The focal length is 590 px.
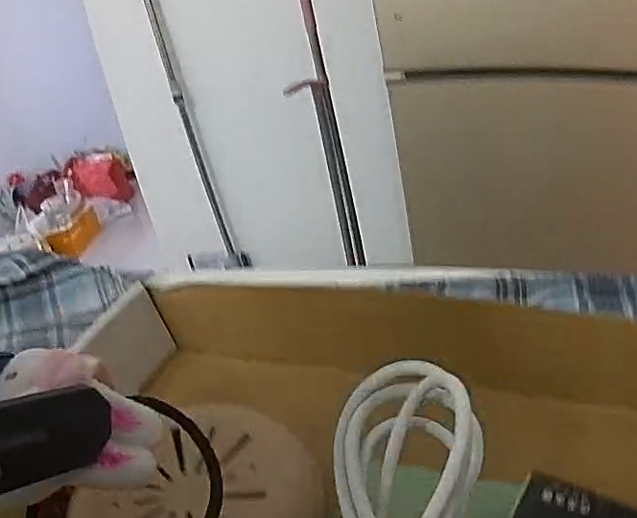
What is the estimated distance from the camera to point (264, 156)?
5.390 feet

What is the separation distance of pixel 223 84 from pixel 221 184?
1.018ft

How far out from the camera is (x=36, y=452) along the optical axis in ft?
0.347

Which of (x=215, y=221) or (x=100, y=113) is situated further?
(x=100, y=113)

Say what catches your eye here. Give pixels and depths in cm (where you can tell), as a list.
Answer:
- round tan disc [195,495]: 16.1 cm
- coiled white cable [394,503]

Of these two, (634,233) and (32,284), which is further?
(634,233)

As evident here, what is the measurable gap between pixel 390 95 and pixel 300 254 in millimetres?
912

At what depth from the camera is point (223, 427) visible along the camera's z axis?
18.6 centimetres

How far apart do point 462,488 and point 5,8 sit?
3.366 m

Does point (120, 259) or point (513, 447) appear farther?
point (120, 259)

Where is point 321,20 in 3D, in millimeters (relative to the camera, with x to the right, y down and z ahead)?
(-4, -601, 1391)

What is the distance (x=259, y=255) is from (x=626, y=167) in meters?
1.194

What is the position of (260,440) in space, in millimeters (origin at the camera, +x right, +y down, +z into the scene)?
(-19, 56, 177)

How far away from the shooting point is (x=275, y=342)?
256mm

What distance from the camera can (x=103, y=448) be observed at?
127 mm

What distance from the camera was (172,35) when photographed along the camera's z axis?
152.4 cm

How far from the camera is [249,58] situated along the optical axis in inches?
59.12

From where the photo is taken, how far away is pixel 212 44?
4.953 feet
